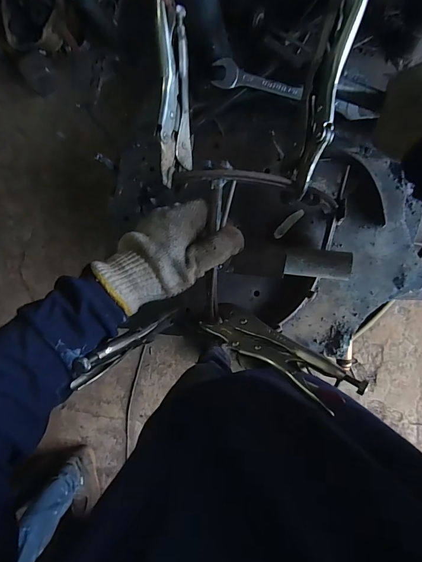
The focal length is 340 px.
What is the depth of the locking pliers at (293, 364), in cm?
35.1
